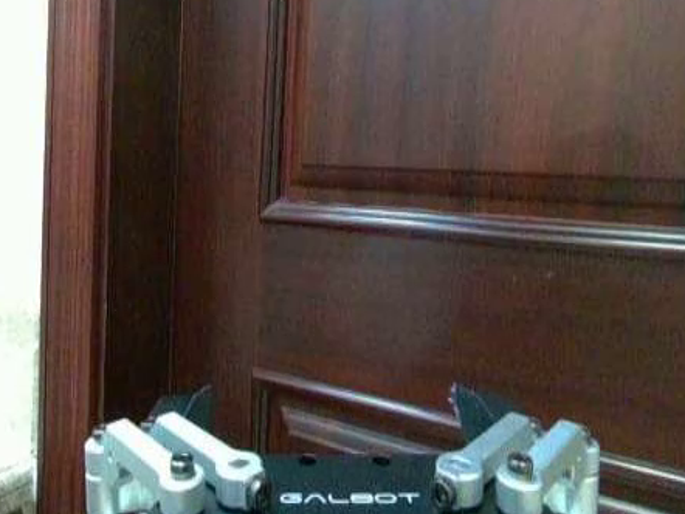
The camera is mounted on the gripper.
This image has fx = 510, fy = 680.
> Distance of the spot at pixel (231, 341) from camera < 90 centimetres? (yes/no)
Yes.
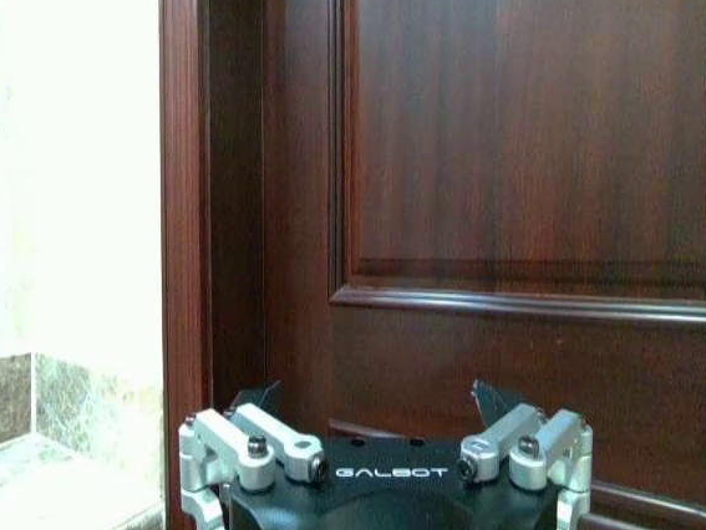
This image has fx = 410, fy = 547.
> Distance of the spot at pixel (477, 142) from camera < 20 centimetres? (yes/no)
No.
